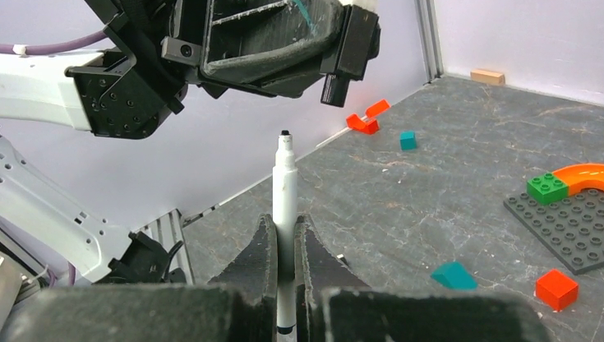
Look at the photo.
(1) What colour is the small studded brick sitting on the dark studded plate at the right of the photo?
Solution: Green
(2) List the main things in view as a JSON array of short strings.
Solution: ["black gripper fingers", "white pen-like object", "white and black robot arm", "teal blocks", "red-orange cube", "orange-red angular pieces", "dark studded plate", "green studded brick", "orange curved piece", "wooden block", "grey work surface"]
(3) Tell me the distance between the camera and the spot at 331,88. Answer in centimeters. Round it. Say it as you would aloud.
Solution: thirteen centimetres
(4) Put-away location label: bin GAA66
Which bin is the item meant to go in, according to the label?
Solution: Bin GAA66
(5) How far is pixel 76,252 located from the spot at 331,88, in centimeters? Round it. Say it as you would aloud.
Solution: forty-one centimetres
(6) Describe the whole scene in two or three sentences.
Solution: A dark gripper holds a slim white pen-like object upright above a grey, marbled work surface. Another robot arm with white links and black joints reaches in from the left. Small coloured blocks and a studded toy plate are scattered across the surface, with pale walls behind.
